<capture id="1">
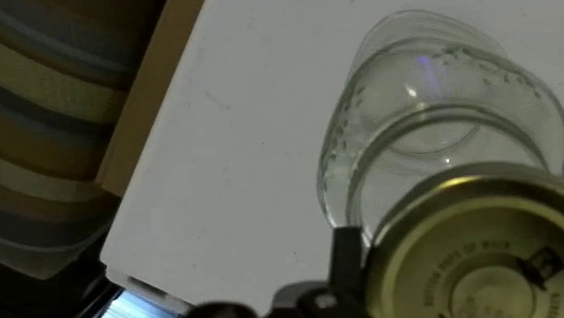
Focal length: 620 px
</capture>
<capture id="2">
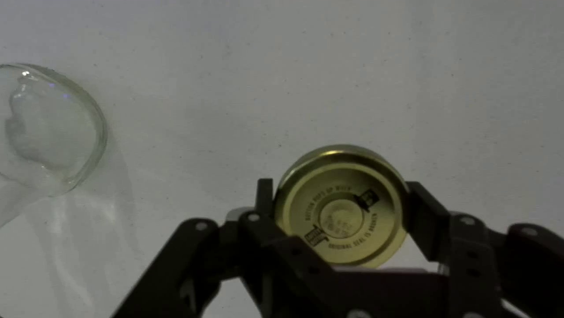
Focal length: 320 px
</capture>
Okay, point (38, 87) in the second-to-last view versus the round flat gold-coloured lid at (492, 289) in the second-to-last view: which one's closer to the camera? the round flat gold-coloured lid at (492, 289) in the second-to-last view
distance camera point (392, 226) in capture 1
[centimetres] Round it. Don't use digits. fourteen centimetres
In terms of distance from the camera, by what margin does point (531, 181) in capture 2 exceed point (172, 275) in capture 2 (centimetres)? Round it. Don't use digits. sixteen centimetres
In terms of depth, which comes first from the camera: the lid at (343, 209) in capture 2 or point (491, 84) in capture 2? the lid at (343, 209) in capture 2
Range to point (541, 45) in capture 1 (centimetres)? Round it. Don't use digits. thirty-one centimetres
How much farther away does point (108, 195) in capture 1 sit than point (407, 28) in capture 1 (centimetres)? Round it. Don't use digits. sixteen centimetres
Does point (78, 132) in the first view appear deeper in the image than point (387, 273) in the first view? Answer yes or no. yes
